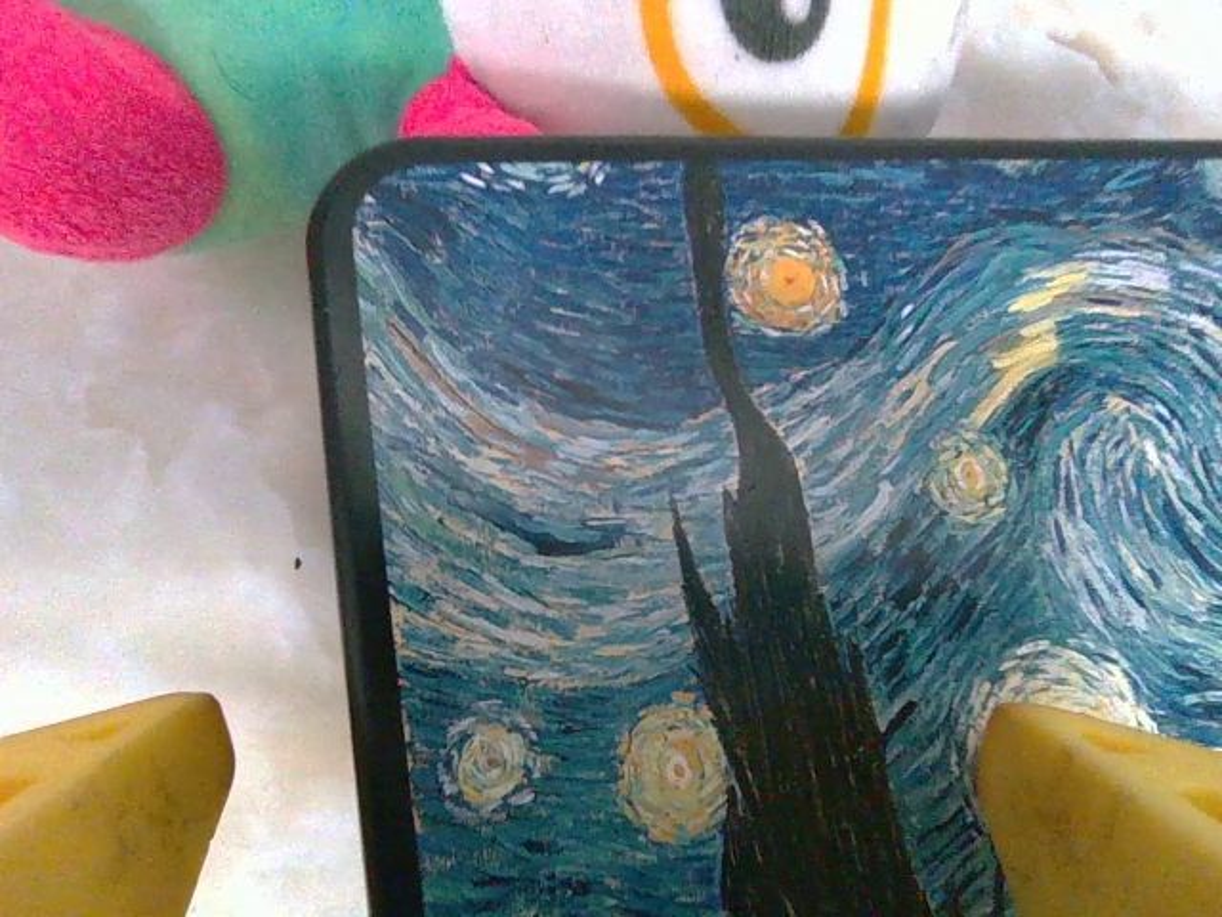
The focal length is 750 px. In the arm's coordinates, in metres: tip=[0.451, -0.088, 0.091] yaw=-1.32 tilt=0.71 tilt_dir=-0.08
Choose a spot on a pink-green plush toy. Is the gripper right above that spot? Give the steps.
Pink-green plush toy: at (230, 96)
Going straight down, the gripper lands at: (604, 739)
Offset right in the picture ~ -0.055 m
Offset up in the picture ~ 0.094 m
Picture right, in the arm's axes = (cos(yaw), sin(yaw)) = (cos(-1.32), sin(-1.32)) = (0.248, -0.969)
Picture up, in the arm's axes = (-sin(yaw), cos(yaw)) = (0.969, 0.248)
Move = offset right * picture right + offset up * picture up = -0.055 * (0.248, -0.969) + 0.094 * (0.969, 0.248) = (0.077, 0.077) m
Target = tip + move = (0.451, -0.088) + (0.077, 0.077) = (0.528, -0.011) m
Distance to move = sqrt(0.077**2 + 0.077**2) = 0.109 m
Lined up (within 0.02 m)? 0.109 >= 0.02, so no
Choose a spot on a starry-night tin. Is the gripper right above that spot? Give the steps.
Starry-night tin: at (764, 537)
Going straight down, the gripper lands at: (604, 739)
Offset right in the picture ~ 0.020 m
Offset up in the picture ~ 0.026 m
Picture right, in the arm's axes = (cos(yaw), sin(yaw)) = (cos(-1.32), sin(-1.32)) = (0.248, -0.969)
Picture up, in the arm's axes = (-sin(yaw), cos(yaw)) = (0.969, 0.248)
Move = offset right * picture right + offset up * picture up = 0.020 * (0.248, -0.969) + 0.026 * (0.969, 0.248) = (0.030, -0.013) m
Target = tip + move = (0.451, -0.088) + (0.030, -0.013) = (0.481, -0.101) m
Distance to move = sqrt(0.030**2 + (-0.013)**2) = 0.033 m
Lined up (within 0.02 m)? 0.033 >= 0.02, so no
